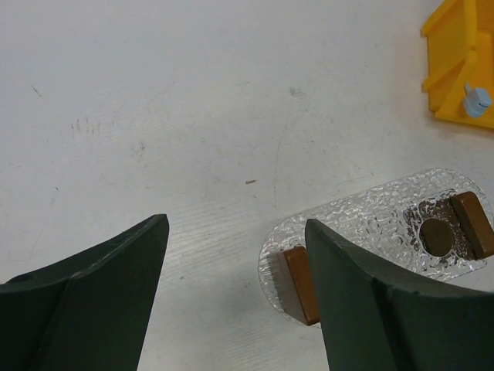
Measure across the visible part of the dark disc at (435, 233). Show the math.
Real size ≈ 3.9 cm
Opposite edges: (430, 218), (443, 256)
Size in the image = sqrt((443 - 430)^2 + (256 - 218)^2) = 40 px
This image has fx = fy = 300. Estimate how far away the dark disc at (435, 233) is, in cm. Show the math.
Depth = focal length * real size / size in the image = 300 * 3.9 / 40 = 29.2 cm
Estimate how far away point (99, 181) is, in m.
0.317
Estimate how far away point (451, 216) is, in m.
0.281
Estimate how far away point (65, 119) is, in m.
0.329
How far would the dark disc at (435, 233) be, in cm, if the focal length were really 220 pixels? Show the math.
Depth = focal length * real size / size in the image = 220 * 3.9 / 40 = 21.4 cm
